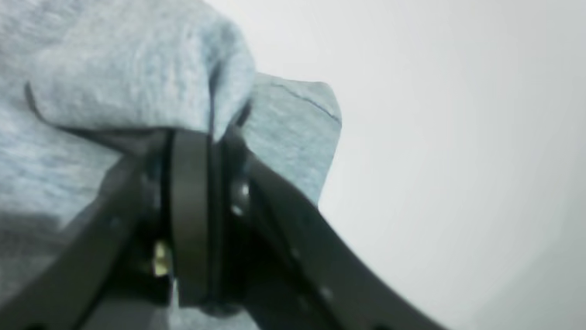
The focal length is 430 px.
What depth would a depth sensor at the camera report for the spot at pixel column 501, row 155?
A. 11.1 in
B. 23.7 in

A.

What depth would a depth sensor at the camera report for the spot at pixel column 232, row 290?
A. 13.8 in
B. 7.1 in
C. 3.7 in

C.

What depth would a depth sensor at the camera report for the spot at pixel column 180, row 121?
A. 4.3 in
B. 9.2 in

A.

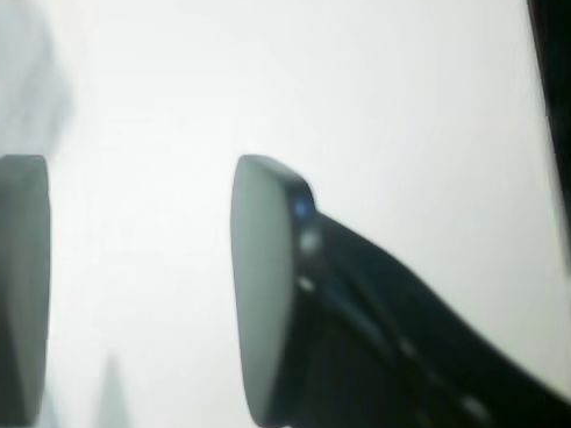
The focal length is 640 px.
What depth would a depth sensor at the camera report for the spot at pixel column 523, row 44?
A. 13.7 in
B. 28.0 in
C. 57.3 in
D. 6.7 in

A.

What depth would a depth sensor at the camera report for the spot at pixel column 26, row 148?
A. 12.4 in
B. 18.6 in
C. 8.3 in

C.

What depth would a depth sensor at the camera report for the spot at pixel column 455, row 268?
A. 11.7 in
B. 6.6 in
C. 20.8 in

A.

